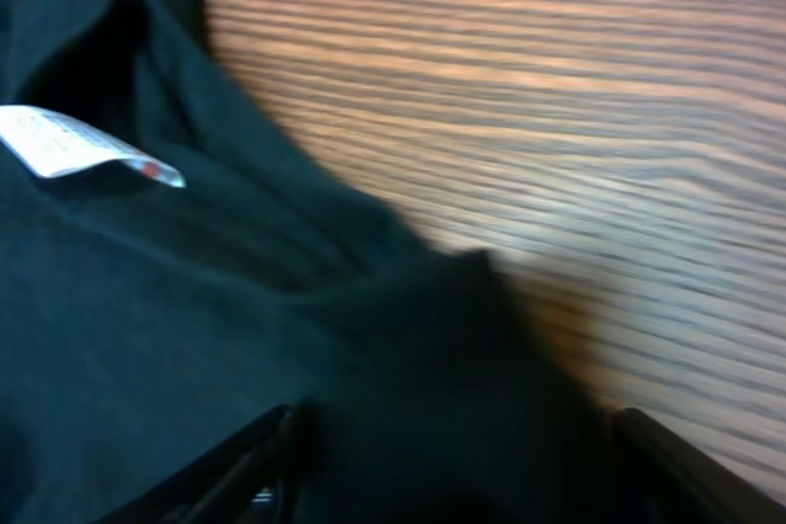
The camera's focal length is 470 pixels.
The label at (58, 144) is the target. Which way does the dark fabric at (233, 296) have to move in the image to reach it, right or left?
Left.
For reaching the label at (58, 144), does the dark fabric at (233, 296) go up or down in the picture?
Up.
